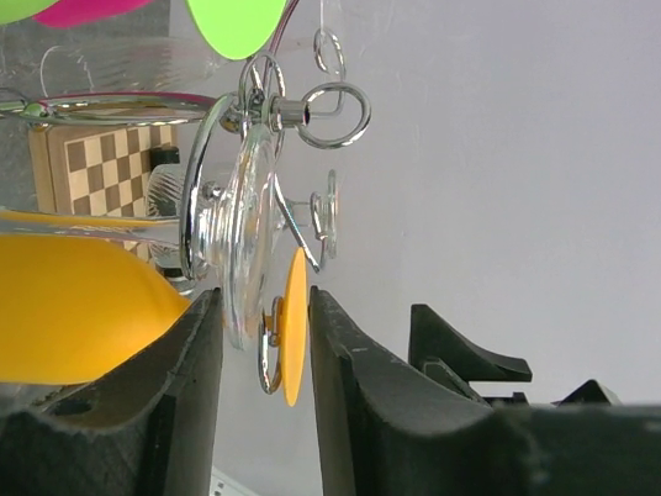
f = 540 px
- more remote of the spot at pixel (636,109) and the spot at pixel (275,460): The spot at pixel (275,460)
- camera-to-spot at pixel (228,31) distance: 15.6 centimetres
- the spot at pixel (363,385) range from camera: 8.2 centimetres
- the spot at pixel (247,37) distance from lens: 16.6 centimetres
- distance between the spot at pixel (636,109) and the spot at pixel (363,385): 78.5 centimetres
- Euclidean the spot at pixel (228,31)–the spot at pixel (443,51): 66.7 centimetres
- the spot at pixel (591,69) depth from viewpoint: 73.4 centimetres
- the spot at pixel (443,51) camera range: 76.1 centimetres
